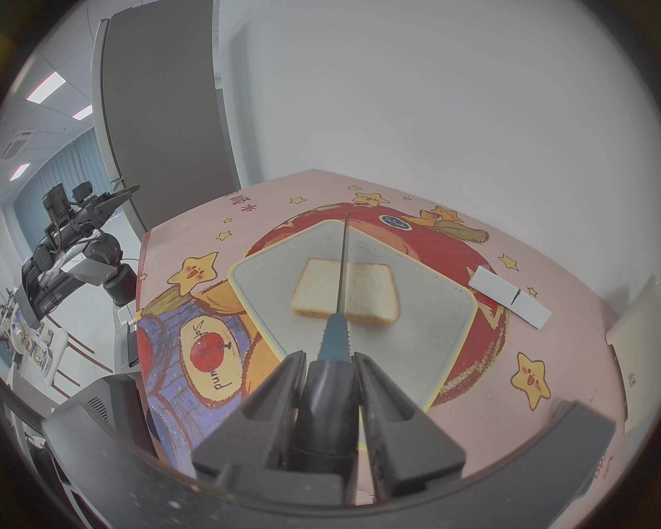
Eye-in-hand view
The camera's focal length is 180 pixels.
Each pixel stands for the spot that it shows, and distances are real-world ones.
### Point <178, 357> and point <210, 386>: distance? Round it. Tell me briefly.
Roughly 5 cm.

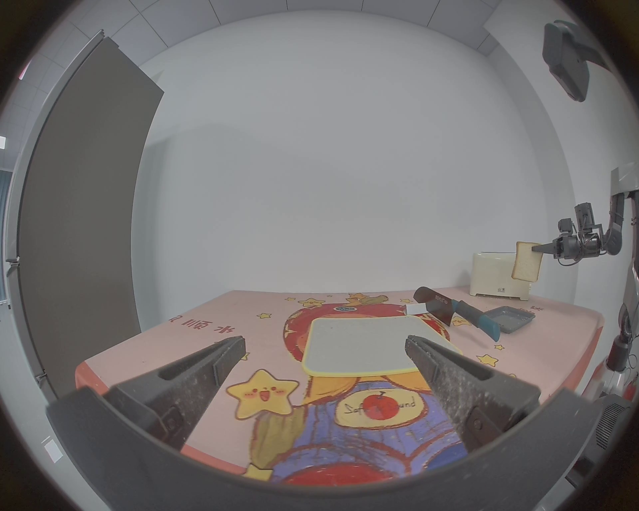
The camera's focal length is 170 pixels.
### Point <323, 383> and point <364, 256>: distance? Round it. Tell me briefly.
Roughly 52 cm.

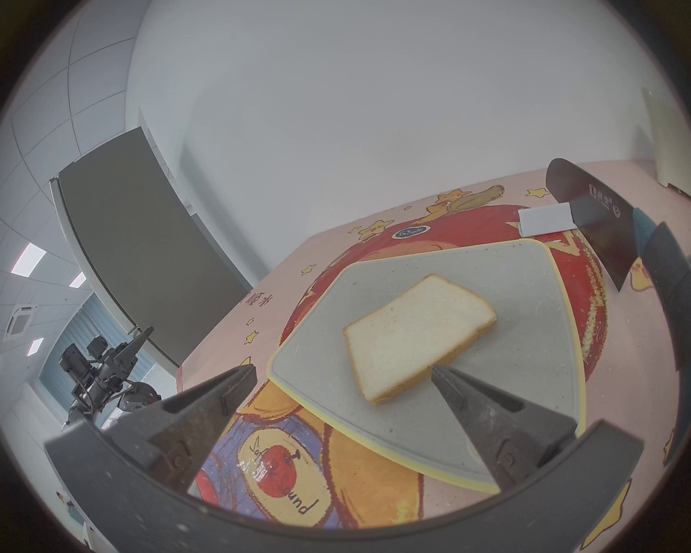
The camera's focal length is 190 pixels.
### Point <389, 177> and point <352, 197>: distance? Round it. Tell me briefly.
Roughly 12 cm.

